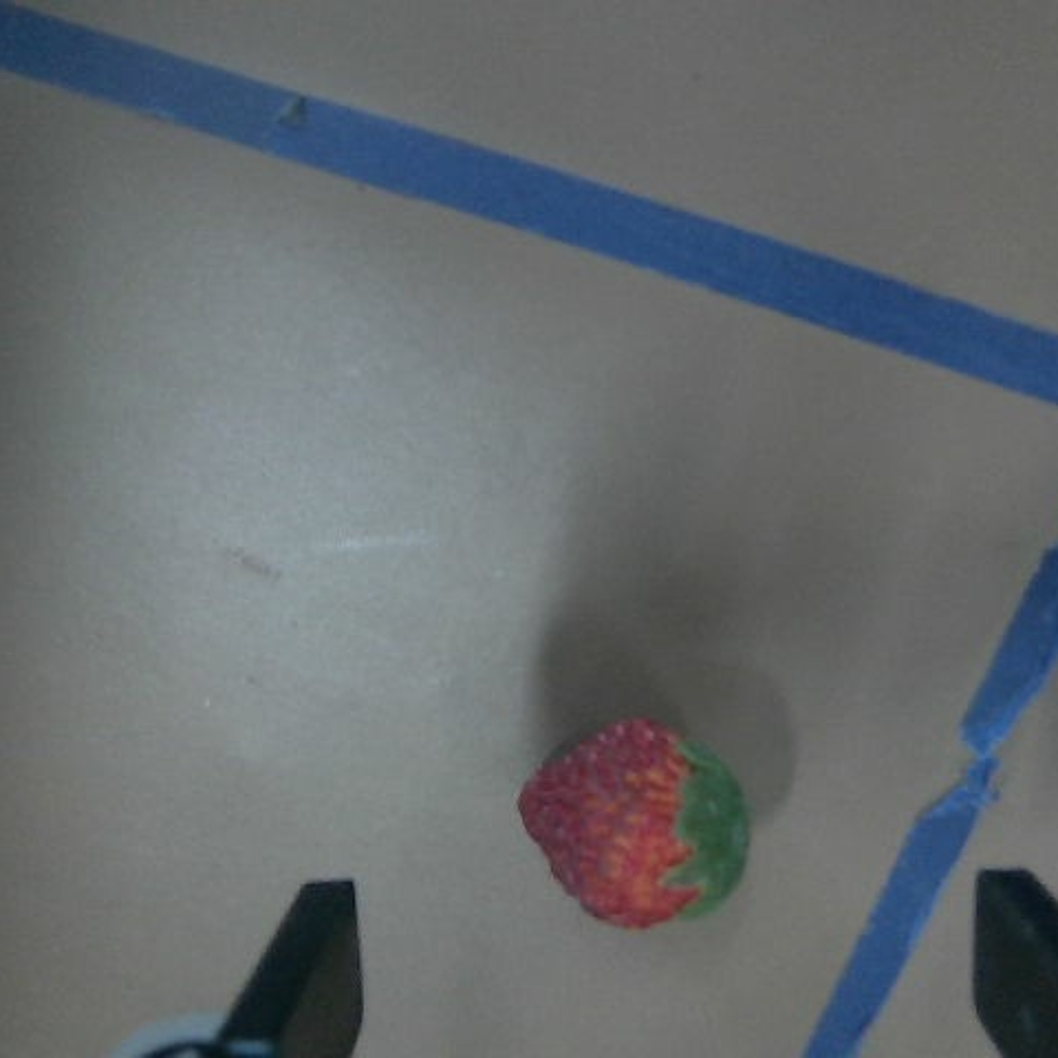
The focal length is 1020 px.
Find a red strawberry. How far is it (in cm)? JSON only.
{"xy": [635, 816], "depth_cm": 15.3}
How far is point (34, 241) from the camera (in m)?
0.166
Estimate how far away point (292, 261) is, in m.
0.162
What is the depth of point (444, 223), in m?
0.158
